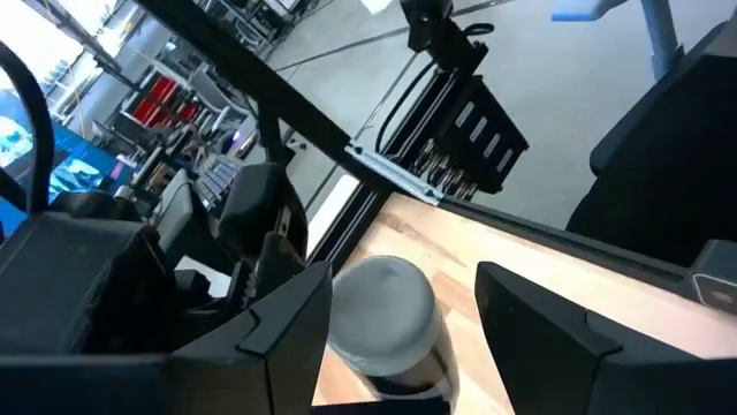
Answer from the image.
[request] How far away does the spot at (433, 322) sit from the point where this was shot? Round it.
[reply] I'd estimate 10 centimeters.
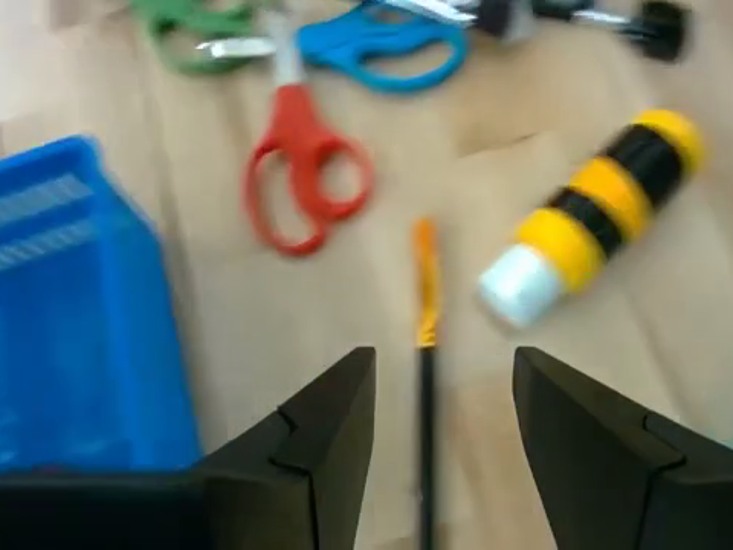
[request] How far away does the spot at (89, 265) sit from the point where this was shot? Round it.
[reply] I'd estimate 23 centimeters.
